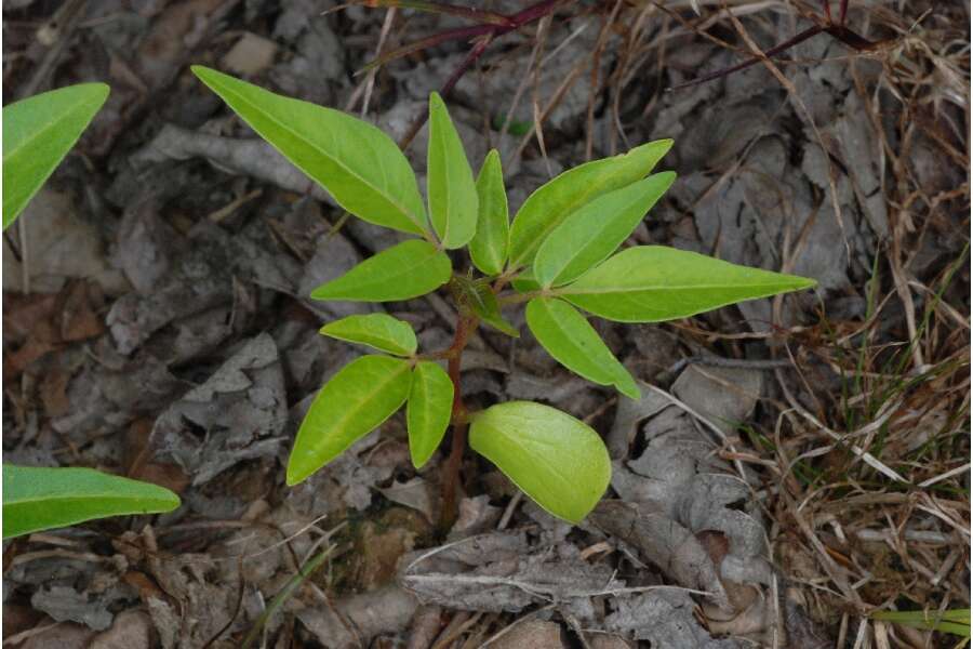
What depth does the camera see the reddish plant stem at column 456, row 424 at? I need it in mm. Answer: Approximately 348 mm
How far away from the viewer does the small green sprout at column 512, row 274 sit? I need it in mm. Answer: Approximately 320 mm
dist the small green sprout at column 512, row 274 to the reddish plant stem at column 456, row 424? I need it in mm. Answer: Approximately 45 mm
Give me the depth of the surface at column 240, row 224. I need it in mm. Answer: Approximately 438 mm
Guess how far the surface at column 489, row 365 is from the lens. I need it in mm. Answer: Approximately 401 mm
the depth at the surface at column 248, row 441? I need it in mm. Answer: Approximately 393 mm
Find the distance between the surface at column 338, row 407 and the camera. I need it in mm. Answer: Approximately 304 mm
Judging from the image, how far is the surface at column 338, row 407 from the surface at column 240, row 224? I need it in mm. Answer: Approximately 147 mm
